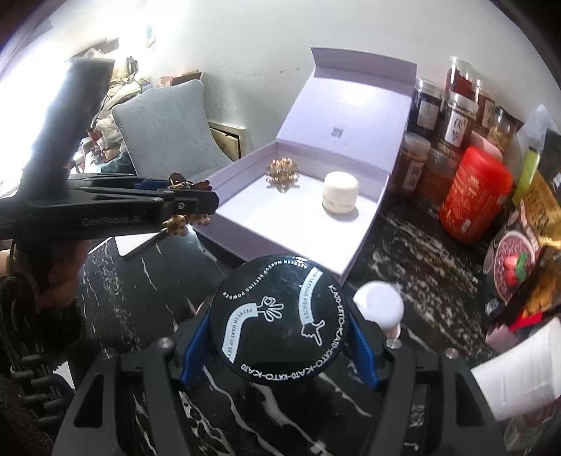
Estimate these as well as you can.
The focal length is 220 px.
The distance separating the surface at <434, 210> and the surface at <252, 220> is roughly 13.7 inches.
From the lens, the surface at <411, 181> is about 13.0 inches away.
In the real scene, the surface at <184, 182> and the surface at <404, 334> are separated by 10.6 inches, point to point.
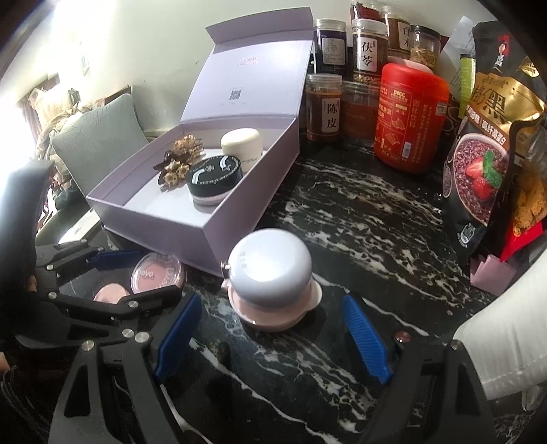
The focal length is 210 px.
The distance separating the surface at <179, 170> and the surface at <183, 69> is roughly 24.8 inches.
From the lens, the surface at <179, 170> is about 10.4 inches away.
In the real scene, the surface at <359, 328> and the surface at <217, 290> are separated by 4.6 inches, point to point.
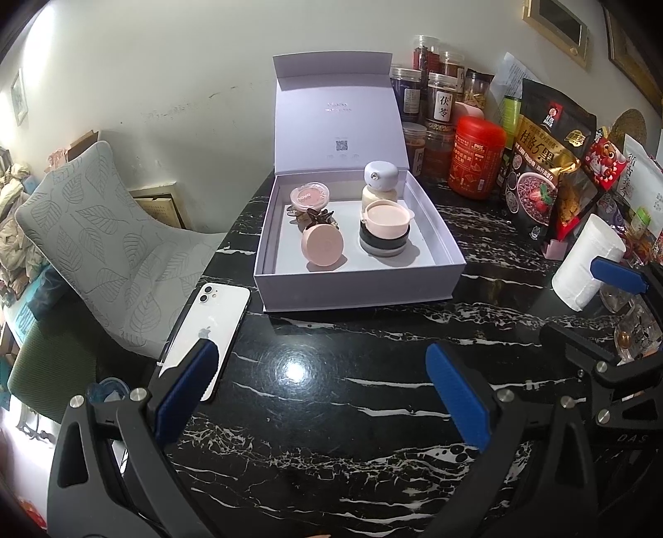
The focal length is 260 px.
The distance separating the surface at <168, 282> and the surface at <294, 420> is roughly 26.7 inches.
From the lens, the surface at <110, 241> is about 23.1 inches away.
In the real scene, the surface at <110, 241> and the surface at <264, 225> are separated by 25.8 inches, point to point.
